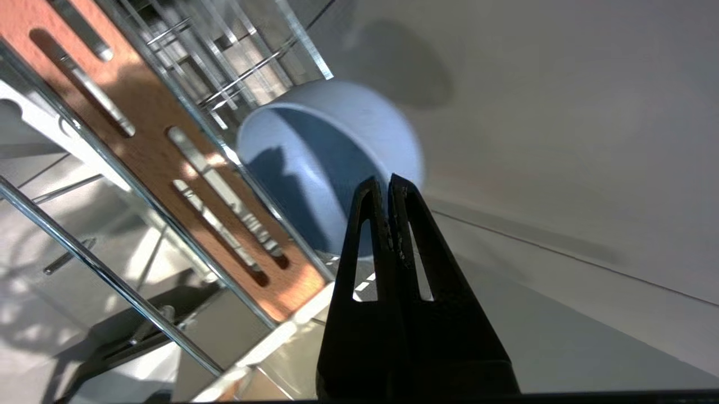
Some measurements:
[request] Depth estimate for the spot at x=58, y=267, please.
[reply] The depth of the spot at x=58, y=267 is 69.6 centimetres.
